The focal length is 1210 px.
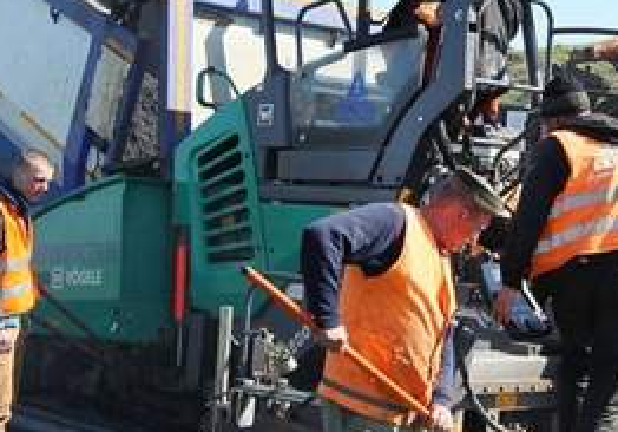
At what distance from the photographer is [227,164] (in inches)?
244

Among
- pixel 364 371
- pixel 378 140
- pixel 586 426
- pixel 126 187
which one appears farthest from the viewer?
pixel 126 187

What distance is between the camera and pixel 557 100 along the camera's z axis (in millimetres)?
4552

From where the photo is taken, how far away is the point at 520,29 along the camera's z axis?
18.1 ft

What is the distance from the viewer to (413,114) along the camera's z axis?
4965mm

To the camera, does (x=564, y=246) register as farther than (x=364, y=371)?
Yes

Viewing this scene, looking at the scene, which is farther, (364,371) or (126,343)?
(126,343)

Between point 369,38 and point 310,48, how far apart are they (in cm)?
134

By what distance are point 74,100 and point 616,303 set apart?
4.43m

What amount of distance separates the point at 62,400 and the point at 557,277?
15.6ft

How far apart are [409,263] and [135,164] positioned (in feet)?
12.7

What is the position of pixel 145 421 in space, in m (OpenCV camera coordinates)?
(-1.02, 1.29, 7.60)

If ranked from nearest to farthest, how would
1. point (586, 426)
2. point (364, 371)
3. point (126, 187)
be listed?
point (364, 371) → point (586, 426) → point (126, 187)

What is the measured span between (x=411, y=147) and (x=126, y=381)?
3.23 metres

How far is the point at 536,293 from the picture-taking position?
466cm

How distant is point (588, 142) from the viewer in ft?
14.4

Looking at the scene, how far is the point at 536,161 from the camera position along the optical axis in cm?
437

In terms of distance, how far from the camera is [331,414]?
3.70m

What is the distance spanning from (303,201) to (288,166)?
251mm

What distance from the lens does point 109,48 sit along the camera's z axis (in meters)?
7.48

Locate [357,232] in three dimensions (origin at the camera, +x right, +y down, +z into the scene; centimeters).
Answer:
(15, 5, 361)

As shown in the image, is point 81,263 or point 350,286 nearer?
point 350,286

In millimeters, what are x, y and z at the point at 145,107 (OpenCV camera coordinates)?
(-980, -649, 7342)
